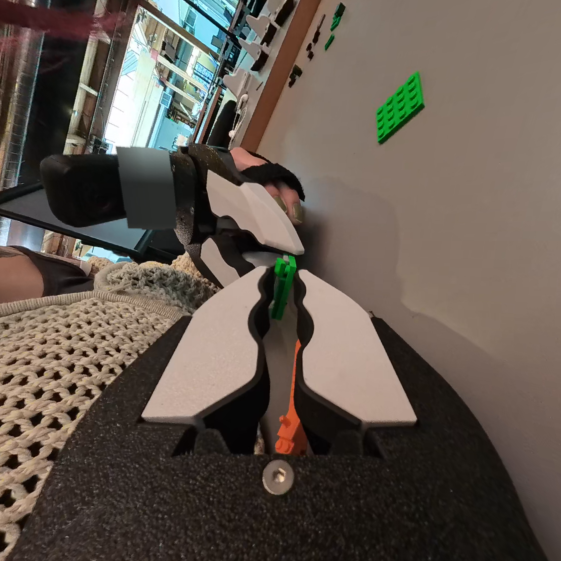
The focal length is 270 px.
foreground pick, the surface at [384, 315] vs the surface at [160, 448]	The surface at [160, 448].
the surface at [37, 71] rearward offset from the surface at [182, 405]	144.1 inches.
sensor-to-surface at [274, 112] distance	19.3 inches.
